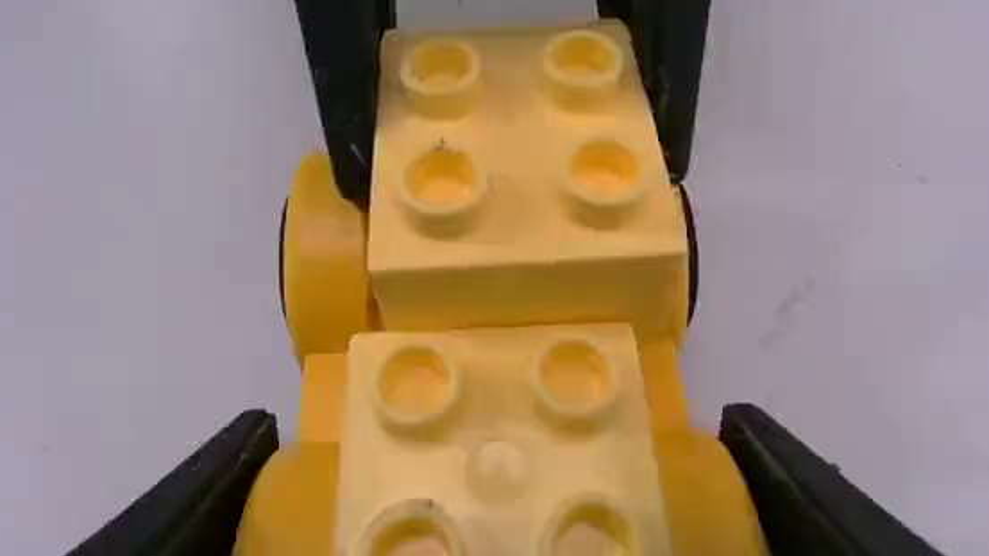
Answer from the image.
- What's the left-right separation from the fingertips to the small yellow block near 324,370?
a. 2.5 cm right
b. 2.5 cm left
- b.
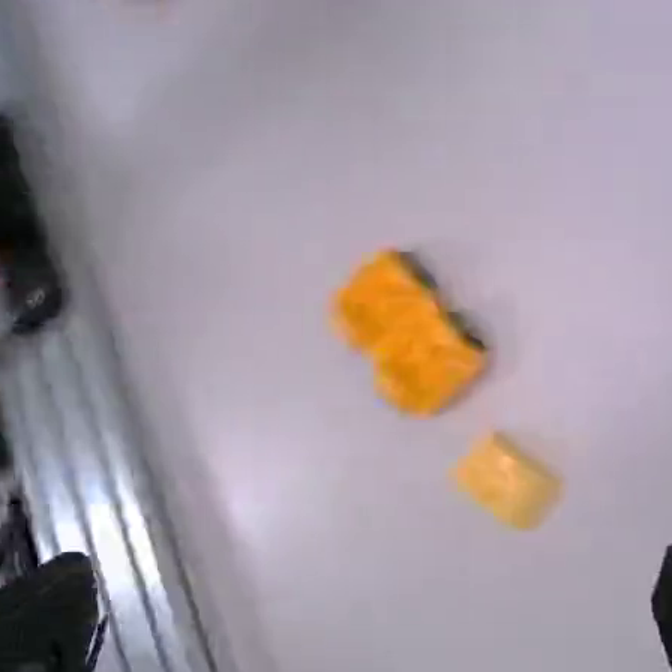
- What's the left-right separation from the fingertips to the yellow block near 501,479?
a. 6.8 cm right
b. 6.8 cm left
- a.
